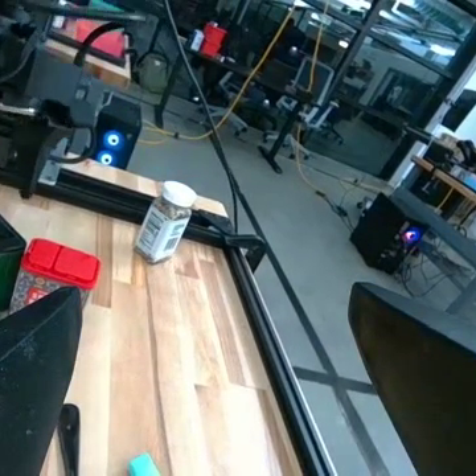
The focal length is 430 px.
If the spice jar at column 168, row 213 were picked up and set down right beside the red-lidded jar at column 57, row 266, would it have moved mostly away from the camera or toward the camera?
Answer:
Toward the camera.
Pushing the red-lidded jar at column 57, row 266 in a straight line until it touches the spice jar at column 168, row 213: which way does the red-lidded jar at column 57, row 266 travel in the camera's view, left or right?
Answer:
Right.
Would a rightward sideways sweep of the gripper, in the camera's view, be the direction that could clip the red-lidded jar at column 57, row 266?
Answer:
No.
